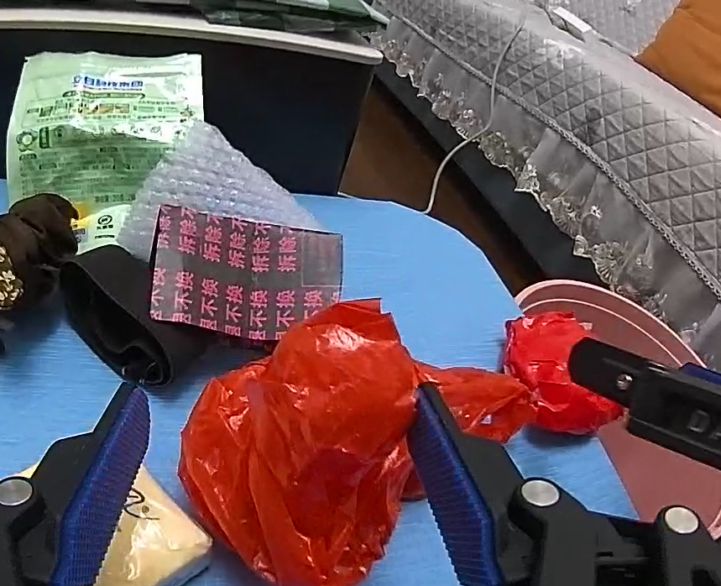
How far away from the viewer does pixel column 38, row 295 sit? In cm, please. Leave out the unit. 17.0
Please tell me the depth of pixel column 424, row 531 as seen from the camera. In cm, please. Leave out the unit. 18.2
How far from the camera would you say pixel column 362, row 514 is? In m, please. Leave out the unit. 0.132
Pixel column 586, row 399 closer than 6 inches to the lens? no
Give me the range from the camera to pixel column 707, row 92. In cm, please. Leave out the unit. 96.1
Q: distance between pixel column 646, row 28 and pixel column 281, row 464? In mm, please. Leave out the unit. 1673
